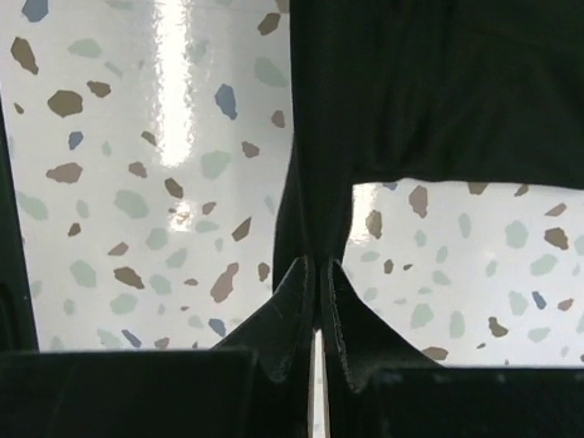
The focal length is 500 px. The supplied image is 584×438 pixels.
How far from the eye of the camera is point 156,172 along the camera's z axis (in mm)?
294

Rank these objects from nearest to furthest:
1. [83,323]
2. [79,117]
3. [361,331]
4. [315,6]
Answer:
[361,331] → [315,6] → [79,117] → [83,323]

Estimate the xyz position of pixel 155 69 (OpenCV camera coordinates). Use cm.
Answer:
(-7.4, -8.1, 27.2)

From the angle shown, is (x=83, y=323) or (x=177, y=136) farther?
(x=83, y=323)

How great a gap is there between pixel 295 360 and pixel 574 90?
0.27 metres

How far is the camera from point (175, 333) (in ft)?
1.10

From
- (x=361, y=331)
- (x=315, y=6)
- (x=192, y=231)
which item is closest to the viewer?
(x=361, y=331)

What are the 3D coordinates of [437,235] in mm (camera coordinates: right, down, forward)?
(92, 10, 308)

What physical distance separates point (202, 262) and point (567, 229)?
233mm

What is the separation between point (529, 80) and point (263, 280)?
0.20 meters

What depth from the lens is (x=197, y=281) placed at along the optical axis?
0.32 meters

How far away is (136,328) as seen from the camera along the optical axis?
1.091ft

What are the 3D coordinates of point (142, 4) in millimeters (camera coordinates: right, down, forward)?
(-78, -112, 260)

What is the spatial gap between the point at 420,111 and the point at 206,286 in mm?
170

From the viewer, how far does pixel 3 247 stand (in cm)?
30.9

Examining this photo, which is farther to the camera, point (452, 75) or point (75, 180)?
point (75, 180)

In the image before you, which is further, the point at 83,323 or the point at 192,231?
the point at 83,323

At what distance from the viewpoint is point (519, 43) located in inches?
10.31

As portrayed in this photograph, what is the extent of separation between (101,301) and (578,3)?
332 mm

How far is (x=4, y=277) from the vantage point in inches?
12.46

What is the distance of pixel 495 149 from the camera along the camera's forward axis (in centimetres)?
27.8

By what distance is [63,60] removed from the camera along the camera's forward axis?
27.1 centimetres

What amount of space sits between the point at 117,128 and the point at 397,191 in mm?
167
